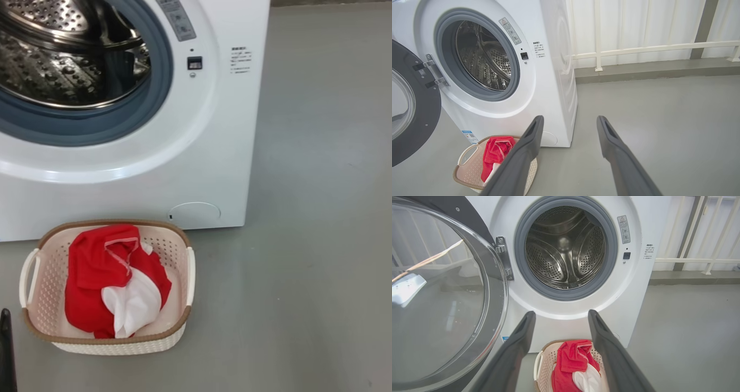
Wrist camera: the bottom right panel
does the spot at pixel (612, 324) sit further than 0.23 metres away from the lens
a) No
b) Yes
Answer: b
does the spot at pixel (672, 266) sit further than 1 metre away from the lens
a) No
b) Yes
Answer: b
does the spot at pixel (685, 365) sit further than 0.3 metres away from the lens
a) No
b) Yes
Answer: b
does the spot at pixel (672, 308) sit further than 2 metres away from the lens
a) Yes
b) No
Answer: b
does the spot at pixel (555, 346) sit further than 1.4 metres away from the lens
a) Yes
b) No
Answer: b
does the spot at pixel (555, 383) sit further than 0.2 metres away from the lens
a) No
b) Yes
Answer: b
